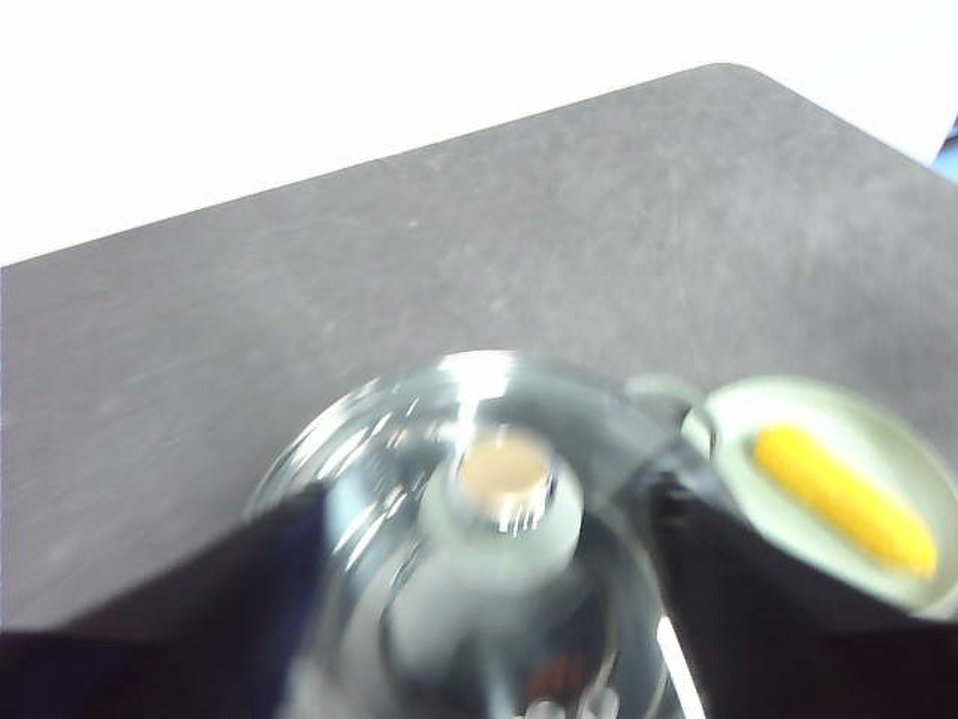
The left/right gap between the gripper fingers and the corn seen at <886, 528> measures 26 cm to the right.
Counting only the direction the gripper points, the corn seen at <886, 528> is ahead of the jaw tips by 27 cm.
